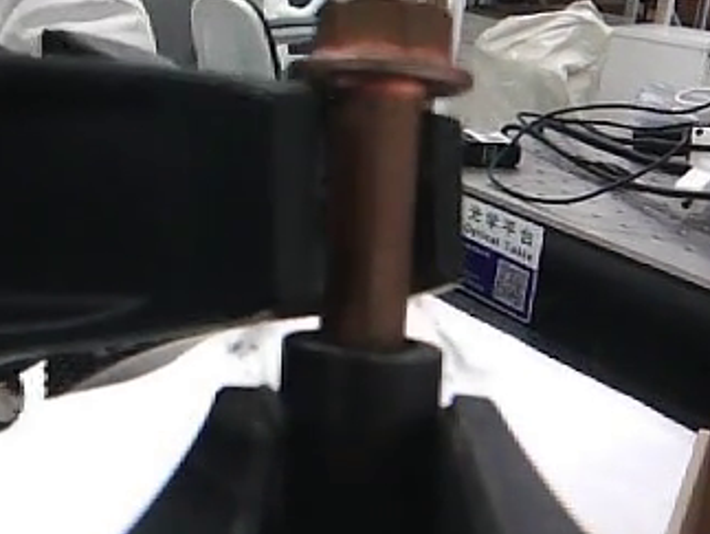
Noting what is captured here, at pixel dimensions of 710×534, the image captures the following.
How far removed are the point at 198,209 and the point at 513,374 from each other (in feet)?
1.670

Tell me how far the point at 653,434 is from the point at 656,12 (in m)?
3.344

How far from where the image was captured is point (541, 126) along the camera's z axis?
87.1 centimetres

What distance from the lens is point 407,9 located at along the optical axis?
11.1 centimetres

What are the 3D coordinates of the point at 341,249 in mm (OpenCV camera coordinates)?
(-1, -2, 115)

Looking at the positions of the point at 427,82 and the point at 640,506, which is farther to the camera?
the point at 640,506

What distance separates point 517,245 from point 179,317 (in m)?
0.631

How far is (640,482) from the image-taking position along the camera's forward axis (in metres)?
0.509

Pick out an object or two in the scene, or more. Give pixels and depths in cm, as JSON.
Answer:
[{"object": "bolt", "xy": [374, 172], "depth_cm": 11.4}, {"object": "black sleeve", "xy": [350, 526], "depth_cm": 11.0}]

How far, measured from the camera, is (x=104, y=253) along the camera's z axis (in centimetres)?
11.8

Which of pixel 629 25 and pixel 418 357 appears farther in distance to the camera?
pixel 629 25

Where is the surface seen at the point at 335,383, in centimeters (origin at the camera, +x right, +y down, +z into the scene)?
(-0.2, 1.2, 11.0)

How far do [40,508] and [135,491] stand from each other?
0.040m

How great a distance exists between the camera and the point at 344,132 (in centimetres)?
11.5

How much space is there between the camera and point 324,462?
111 millimetres

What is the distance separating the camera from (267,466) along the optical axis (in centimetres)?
10.5

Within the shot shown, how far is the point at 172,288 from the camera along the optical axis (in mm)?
115
